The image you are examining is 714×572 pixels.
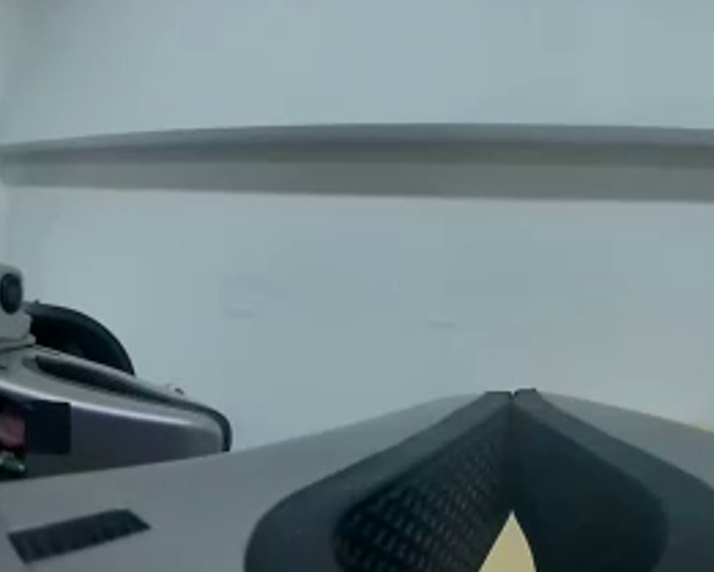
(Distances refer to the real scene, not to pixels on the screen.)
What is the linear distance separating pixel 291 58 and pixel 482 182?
0.624 meters

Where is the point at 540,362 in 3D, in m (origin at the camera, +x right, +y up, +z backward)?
(0.447, -0.213, -1.002)

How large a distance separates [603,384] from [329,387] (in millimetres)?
735

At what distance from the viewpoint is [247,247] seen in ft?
4.347

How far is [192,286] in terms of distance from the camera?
140.8cm

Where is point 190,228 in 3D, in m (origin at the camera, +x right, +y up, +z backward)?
(-0.545, 0.167, -1.414)

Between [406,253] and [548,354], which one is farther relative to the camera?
[406,253]

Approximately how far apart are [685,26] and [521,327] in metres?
0.915

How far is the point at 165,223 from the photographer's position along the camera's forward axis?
1458 mm

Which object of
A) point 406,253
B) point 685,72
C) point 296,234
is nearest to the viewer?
point 685,72

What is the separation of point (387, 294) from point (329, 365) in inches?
10.24

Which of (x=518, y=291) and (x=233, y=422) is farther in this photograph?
(x=233, y=422)

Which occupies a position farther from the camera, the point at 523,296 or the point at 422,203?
the point at 422,203

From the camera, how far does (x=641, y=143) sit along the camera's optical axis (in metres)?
0.839

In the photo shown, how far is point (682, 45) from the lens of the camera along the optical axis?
671 mm

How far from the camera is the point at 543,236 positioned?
3.241ft

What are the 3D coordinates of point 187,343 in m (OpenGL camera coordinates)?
(-0.540, -0.189, -1.417)

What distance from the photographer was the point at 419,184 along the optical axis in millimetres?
1115

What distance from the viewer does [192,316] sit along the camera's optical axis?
1408 mm

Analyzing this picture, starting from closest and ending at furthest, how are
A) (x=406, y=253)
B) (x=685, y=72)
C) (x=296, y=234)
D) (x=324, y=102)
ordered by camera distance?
1. (x=685, y=72)
2. (x=324, y=102)
3. (x=406, y=253)
4. (x=296, y=234)

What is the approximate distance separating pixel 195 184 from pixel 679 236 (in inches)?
58.36

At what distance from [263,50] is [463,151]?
635 millimetres

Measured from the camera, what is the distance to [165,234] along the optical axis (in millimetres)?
1457
